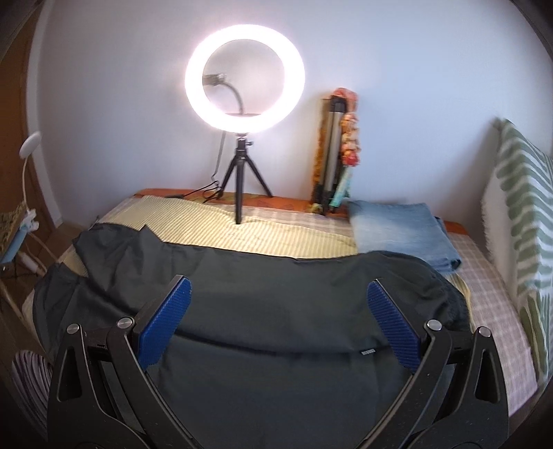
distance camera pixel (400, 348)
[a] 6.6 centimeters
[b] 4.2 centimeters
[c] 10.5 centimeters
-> a
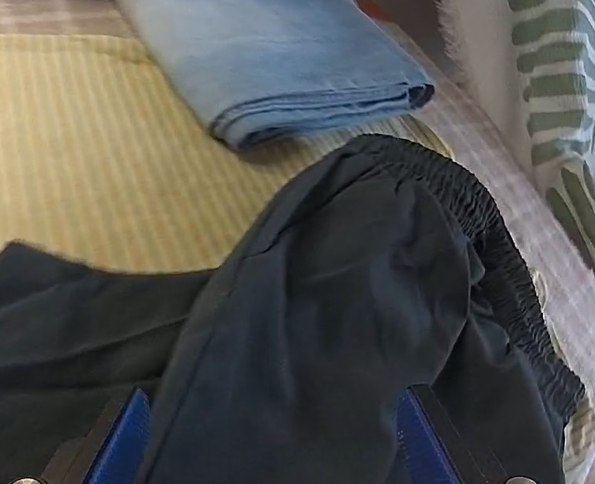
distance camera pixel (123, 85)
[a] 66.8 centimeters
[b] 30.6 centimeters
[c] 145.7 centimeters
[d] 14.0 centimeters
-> b
